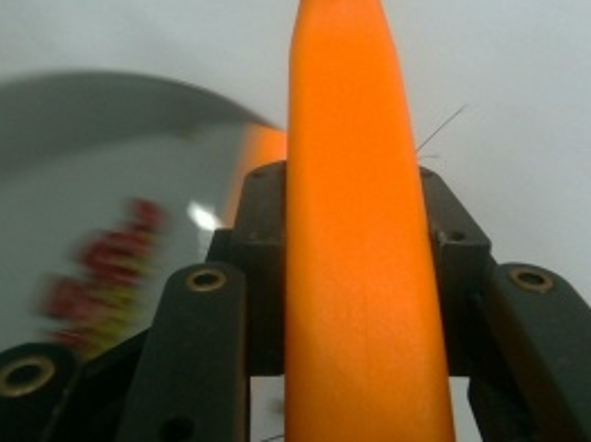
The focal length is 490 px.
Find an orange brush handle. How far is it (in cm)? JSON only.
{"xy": [366, 373], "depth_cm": 6.6}
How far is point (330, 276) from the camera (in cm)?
7.4
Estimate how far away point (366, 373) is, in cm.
6.6
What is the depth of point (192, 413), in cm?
4.8
